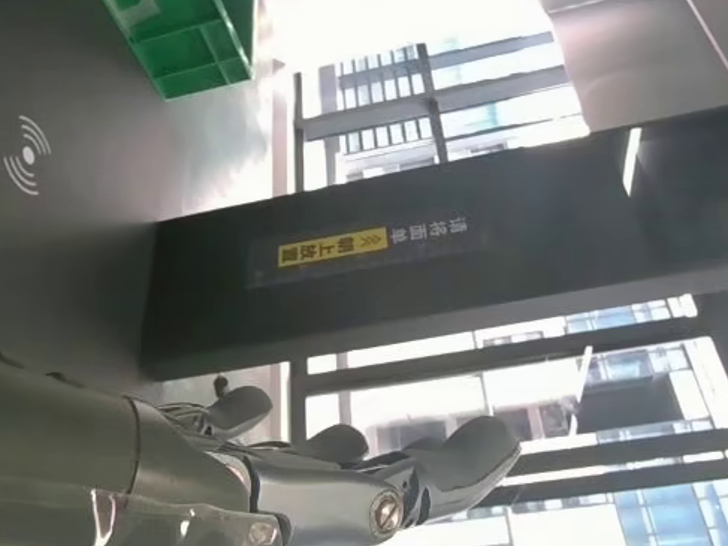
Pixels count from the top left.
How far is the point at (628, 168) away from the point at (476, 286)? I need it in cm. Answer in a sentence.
That's roughly 15.7 centimetres.
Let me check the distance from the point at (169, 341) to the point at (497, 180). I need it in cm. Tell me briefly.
30.5 centimetres
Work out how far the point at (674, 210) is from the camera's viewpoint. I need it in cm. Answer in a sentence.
The camera is 49.3 centimetres from the point at (674, 210).
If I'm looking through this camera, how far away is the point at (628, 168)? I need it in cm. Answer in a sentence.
It's roughly 52.1 centimetres from the lens.
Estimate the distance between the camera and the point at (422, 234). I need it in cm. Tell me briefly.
Depth: 53.6 centimetres.
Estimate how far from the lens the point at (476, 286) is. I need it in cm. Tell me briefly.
Approximately 50.4 centimetres.
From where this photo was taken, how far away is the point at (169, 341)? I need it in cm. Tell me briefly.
Maybe 52.8 centimetres.
